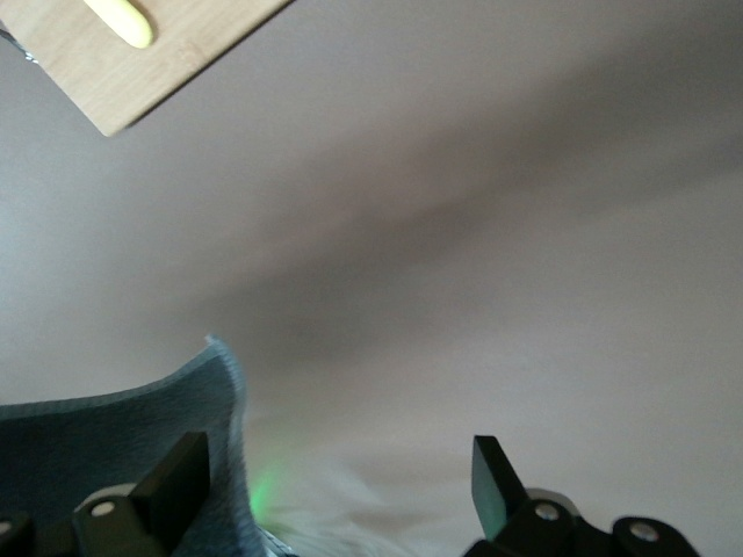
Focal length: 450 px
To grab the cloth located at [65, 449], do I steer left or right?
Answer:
Left
